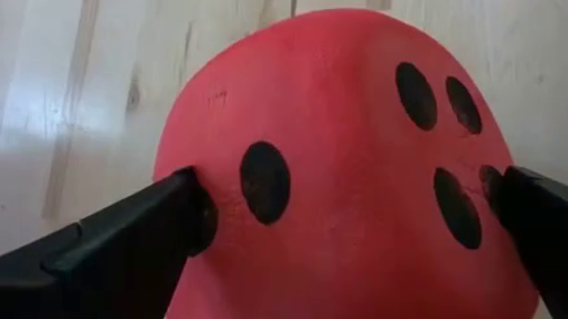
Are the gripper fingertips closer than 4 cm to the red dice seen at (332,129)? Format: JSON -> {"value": true}
